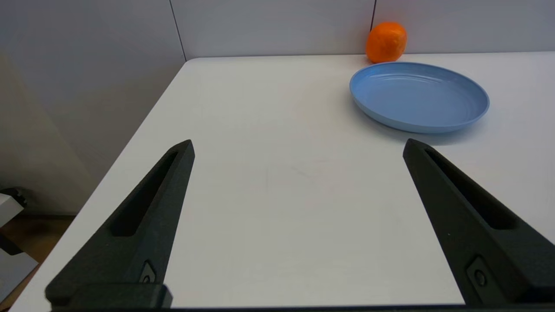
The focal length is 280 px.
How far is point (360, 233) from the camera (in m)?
0.277
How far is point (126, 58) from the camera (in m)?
0.628
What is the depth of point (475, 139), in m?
0.375
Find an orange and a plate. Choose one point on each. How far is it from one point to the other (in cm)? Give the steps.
Orange: at (386, 43), depth ≈ 51.3 cm
Plate: at (415, 96), depth ≈ 45.4 cm
Difference in the image plane ≈ 11.4 cm
Depth difference = 51.3 − 45.4 = 5.9 cm
Straight-line distance = √(difference in the image plane² + depth difference²) = √(11.4² + 5.9²) = 12.8 cm
